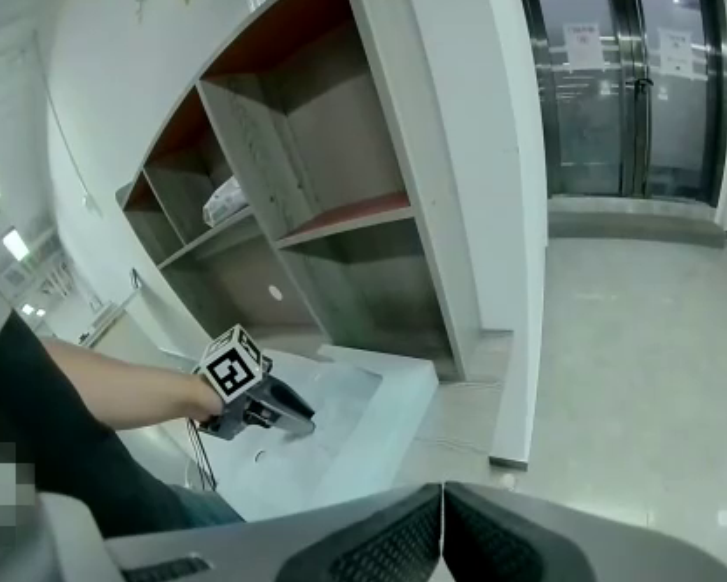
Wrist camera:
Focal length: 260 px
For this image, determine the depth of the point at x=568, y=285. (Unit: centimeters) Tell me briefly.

Roughly 154.5 centimeters.

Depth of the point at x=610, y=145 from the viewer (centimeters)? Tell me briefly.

It's about 187.0 centimeters away.

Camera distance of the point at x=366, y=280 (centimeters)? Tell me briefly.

56.7 centimeters from the camera.

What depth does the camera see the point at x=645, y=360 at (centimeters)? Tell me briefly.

Maybe 81.6 centimeters.

